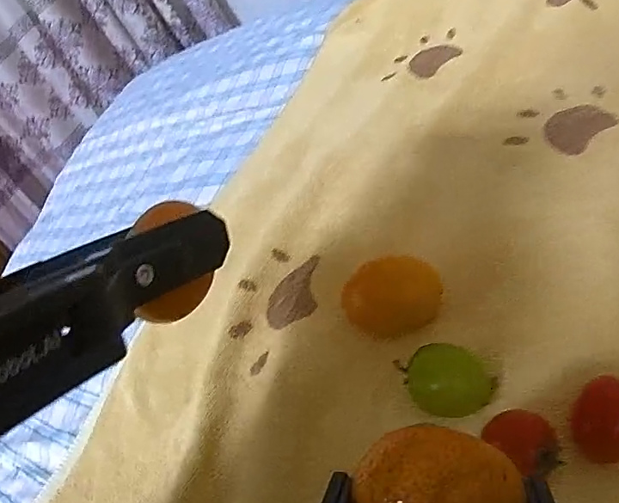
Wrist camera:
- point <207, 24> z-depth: 106 cm
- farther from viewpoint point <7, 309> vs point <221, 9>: point <221, 9>
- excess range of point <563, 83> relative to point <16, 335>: 20 cm
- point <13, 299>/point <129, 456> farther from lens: point <129, 456>
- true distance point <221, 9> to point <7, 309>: 113 cm
